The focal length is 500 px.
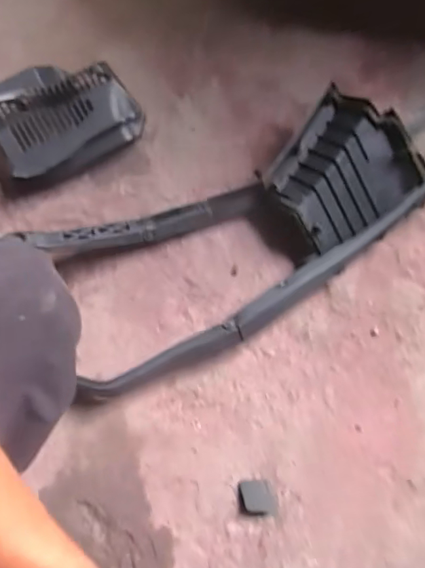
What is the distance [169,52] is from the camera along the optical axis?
747 mm

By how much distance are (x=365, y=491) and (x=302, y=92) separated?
0.52 meters

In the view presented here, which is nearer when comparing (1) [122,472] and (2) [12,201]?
(1) [122,472]

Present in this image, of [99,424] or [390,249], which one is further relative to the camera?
[390,249]

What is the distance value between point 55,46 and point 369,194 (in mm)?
509

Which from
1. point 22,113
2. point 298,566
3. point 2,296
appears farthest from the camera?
point 22,113

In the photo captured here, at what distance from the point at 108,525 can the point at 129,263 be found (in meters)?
0.31

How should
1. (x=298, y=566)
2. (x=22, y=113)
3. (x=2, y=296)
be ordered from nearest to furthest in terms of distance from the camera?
(x=2, y=296) < (x=298, y=566) < (x=22, y=113)

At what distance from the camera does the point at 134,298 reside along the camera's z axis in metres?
0.64

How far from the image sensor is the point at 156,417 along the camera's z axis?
0.59 meters

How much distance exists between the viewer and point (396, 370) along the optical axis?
2.045ft

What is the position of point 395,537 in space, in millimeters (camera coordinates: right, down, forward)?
(201, 279, 573)

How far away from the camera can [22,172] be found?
2.062 ft

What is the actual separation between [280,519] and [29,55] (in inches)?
28.50

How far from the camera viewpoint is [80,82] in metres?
0.66

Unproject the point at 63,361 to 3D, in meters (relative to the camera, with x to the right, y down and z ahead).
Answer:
(-0.120, 0.063, 0.399)

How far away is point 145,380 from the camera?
0.60m

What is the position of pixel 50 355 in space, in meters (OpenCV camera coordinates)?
(-0.128, 0.056, 0.389)

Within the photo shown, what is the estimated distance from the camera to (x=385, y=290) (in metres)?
0.65

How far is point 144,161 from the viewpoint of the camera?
0.68 m

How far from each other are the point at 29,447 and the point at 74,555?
9.1cm

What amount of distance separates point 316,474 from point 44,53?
0.70 m

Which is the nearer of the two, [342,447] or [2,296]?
[2,296]
